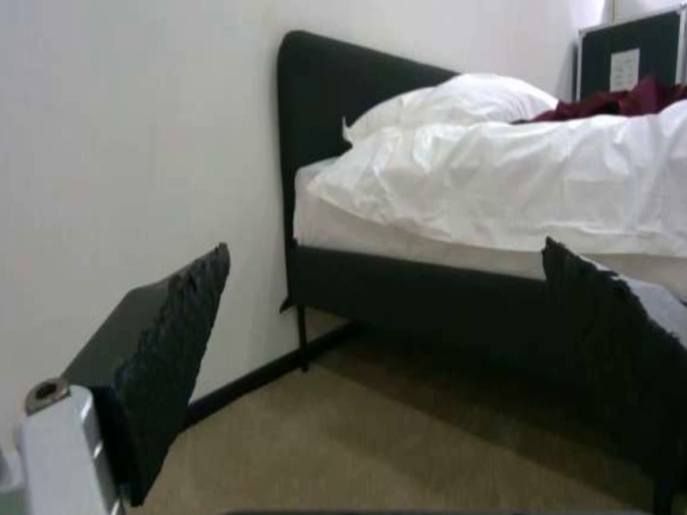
Prompt: Say how far the spot at column 486, row 64 is from the spot at column 656, row 30.
Options: 430.6 cm | 198.6 cm | 91.6 cm
Response: 198.6 cm

Prompt: Report the depth value at the spot at column 108, row 254.
Options: 49.6 cm | 92.7 cm
Response: 92.7 cm

Prompt: Estimate the camera's range to the spot at column 656, row 30.
Options: 308.3 cm | 439.3 cm
Response: 308.3 cm

Prompt: Find the distance between the spot at column 486, row 64 and the camera.
Options: 359.9 cm | 141.1 cm | 225.4 cm | 88.3 cm
Response: 225.4 cm

Prompt: is the spot at column 388, row 25 behind the spot at column 414, row 452 depth-wise
Options: No | Yes
Response: Yes

Prompt: nearer the camera? the spot at column 369, row 177 or the spot at column 456, row 235
Options: the spot at column 456, row 235 | the spot at column 369, row 177
Response: the spot at column 456, row 235

Prompt: Checking: how far is the spot at column 388, row 25 from the spot at column 369, row 177?
Options: 174.7 cm | 38.6 cm | 82.1 cm | 18.2 cm
Response: 82.1 cm

